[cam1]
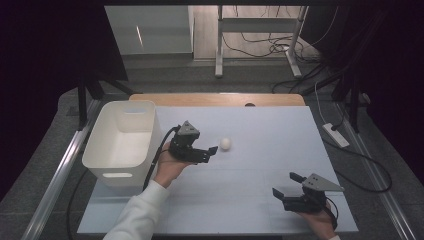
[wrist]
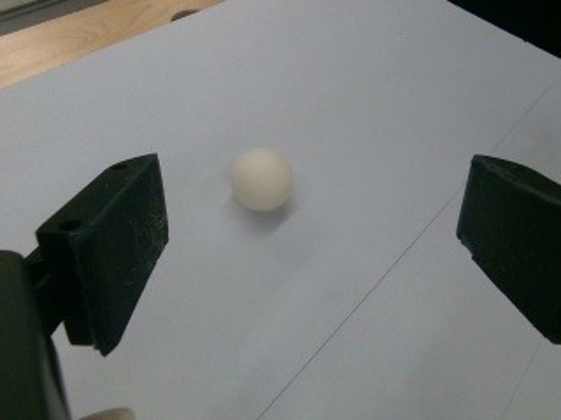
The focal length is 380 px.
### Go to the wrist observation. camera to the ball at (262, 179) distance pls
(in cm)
22.6

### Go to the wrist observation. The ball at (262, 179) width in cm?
3.6

